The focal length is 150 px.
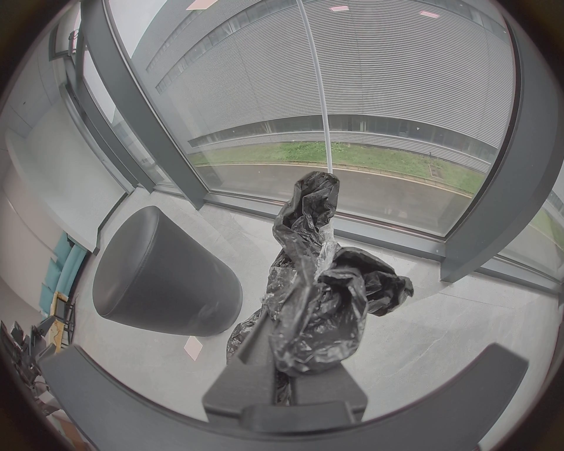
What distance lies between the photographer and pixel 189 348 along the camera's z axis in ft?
1.60

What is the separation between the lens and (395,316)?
39.3cm

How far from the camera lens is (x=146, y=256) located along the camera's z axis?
237mm

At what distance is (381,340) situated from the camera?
0.37 meters

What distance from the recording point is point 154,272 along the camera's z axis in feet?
0.81

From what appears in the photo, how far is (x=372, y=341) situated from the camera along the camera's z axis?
37.7 centimetres

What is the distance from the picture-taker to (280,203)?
2.487 ft

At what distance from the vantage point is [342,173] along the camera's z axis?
0.48 meters

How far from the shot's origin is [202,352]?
47.0 cm
